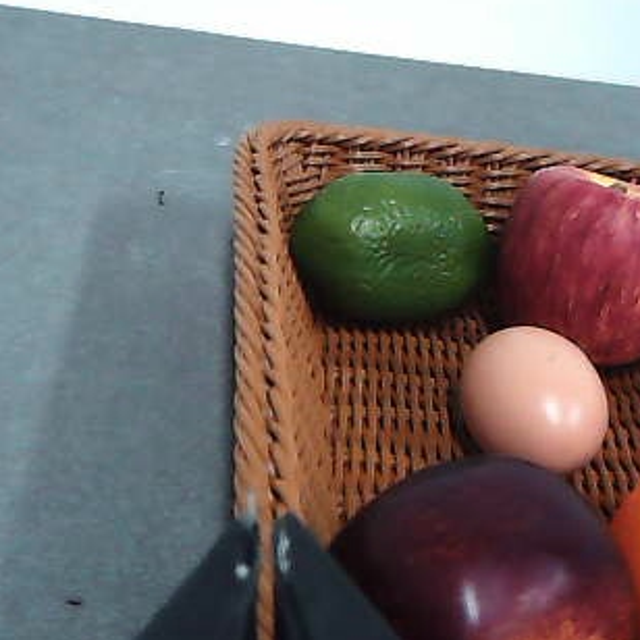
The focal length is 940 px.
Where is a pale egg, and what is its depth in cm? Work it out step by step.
Location: (532, 397)
Edges: (462, 376), (607, 416)
Apparent span = sqrt((607 - 462)**2 + (416 - 376)**2) = 150 px
Actual span ~ 4.5 cm
Distance from the camera = focal length * actual span / apparent span = 940 * 4.5 / 150 = 28.2 cm
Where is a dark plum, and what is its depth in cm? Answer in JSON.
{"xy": [499, 584], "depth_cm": 19.1}
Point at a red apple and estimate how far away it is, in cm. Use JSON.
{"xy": [597, 260], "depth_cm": 32.9}
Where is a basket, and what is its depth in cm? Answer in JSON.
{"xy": [281, 341], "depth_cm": 25.7}
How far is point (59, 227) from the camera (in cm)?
42.6
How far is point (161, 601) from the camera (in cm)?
26.0
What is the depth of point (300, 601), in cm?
10.1
